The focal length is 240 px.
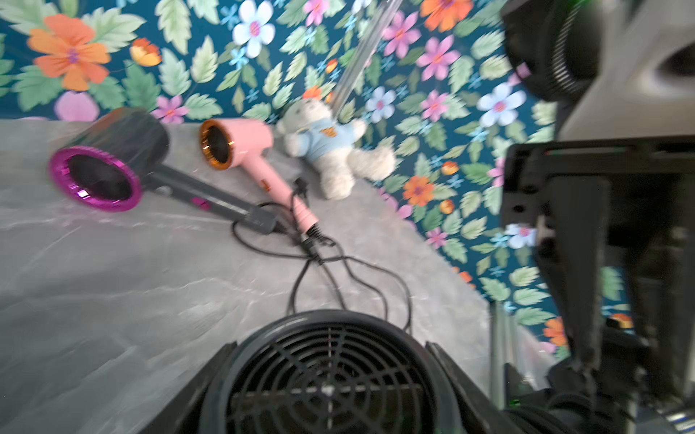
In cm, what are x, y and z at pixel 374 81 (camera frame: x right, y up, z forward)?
(11.3, 37.6, 71.2)

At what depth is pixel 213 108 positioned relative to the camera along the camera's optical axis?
1.560 feet

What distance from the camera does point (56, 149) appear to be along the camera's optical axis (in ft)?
0.960

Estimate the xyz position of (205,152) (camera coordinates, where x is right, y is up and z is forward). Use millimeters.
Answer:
(-218, 103, 407)

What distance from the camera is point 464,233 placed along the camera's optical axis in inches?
26.79

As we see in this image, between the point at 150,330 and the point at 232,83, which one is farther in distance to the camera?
the point at 232,83

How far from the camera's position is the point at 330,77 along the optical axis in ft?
2.219

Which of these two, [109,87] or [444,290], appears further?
[444,290]

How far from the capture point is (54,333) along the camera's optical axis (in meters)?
0.194

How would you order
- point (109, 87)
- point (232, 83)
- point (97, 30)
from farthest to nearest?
point (232, 83) > point (109, 87) > point (97, 30)

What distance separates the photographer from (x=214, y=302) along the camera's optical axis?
0.904ft

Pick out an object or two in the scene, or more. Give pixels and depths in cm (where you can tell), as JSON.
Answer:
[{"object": "pink hair dryer", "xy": [244, 150], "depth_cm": 39.8}, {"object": "purple ring", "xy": [105, 169]}]

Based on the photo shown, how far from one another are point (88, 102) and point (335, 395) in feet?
1.557

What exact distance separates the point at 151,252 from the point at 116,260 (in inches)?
1.21

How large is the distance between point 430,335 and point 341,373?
430mm

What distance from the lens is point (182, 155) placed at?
0.400 meters

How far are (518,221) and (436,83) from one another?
597 millimetres

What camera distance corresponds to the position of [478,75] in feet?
1.905
